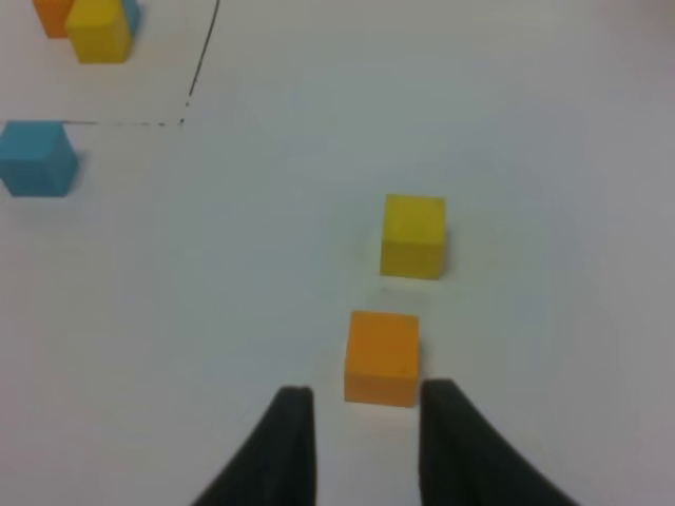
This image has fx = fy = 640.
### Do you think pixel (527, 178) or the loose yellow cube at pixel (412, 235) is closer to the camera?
The loose yellow cube at pixel (412, 235)

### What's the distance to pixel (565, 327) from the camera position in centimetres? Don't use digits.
Forty-two centimetres

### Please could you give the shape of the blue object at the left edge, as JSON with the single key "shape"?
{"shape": "cube"}

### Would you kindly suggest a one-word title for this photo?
Blocks

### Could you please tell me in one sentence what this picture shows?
Orange, yellow and blue blocks sit on a pale surface marked with dark lines at the upper left, with the dark jaws of a gripper at the bottom edge.

